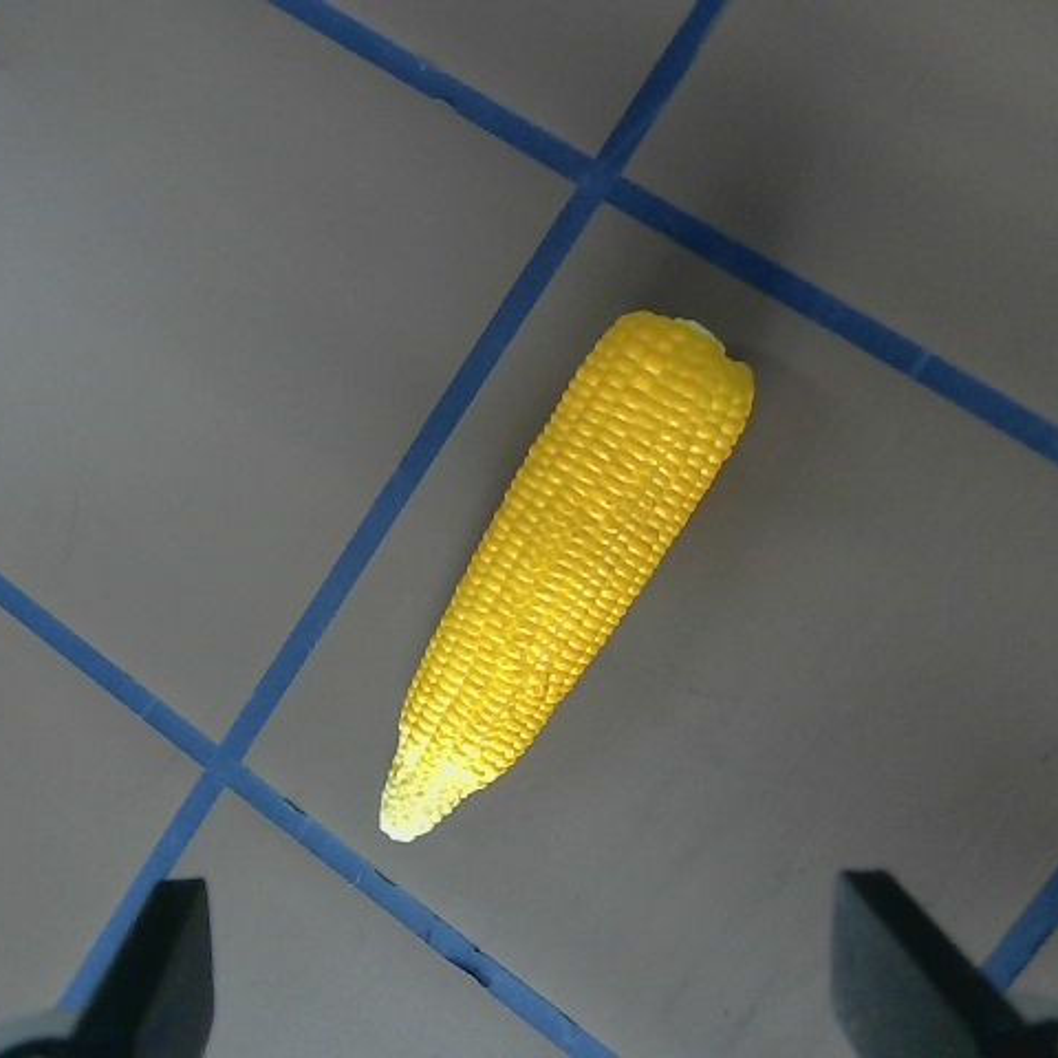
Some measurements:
### Can u tell how long the corn at (631, 450) is
Give it in centimeters. Digits only.
18.1

### Hey, how wide's the corn at (631, 450) (centimeters)? Digits only.
4.7

### distance from camera to the corn at (631, 450) (centimeters)? Digits only.
28.8

